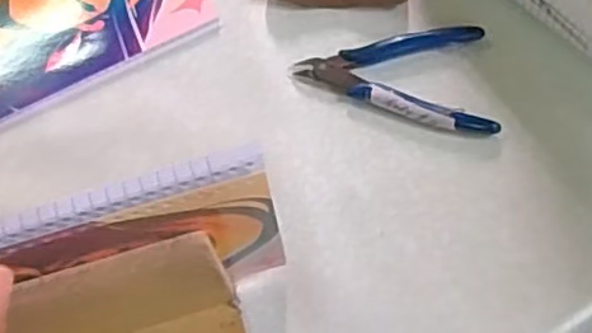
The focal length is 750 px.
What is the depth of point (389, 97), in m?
0.459
